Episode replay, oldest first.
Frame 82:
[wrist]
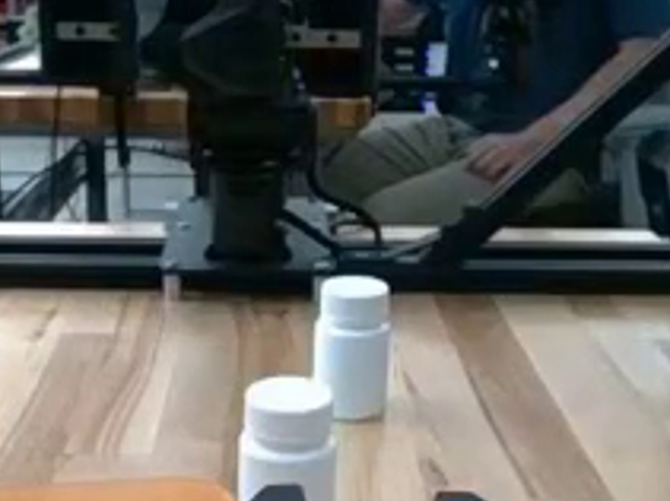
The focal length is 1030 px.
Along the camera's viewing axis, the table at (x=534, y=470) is 504 mm out.
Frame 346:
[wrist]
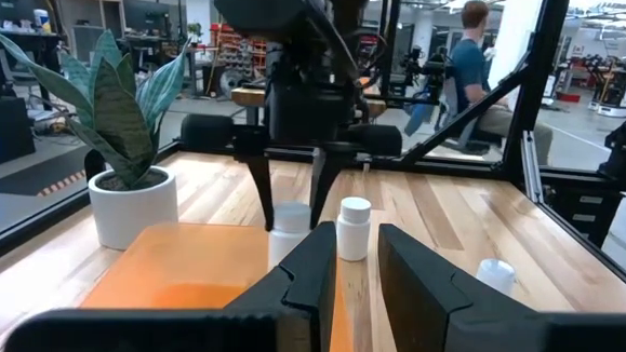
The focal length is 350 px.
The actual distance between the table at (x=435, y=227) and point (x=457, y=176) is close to 262 mm.
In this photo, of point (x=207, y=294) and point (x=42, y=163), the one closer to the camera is point (x=207, y=294).
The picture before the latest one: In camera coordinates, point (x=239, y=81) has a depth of 550 mm.
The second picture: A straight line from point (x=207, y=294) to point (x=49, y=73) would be 262 mm long.
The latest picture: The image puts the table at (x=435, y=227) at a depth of 520 mm.
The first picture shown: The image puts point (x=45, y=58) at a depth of 599 mm.
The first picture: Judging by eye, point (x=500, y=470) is 503 mm from the camera.
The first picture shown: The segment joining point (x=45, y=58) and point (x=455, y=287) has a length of 335 mm.
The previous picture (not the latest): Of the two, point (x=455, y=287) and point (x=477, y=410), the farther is point (x=455, y=287).
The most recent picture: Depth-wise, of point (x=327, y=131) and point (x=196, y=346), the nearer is point (x=196, y=346).
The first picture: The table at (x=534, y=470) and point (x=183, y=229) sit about 402 mm from each other.
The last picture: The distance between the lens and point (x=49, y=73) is 345 mm.
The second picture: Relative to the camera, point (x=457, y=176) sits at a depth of 736 mm.
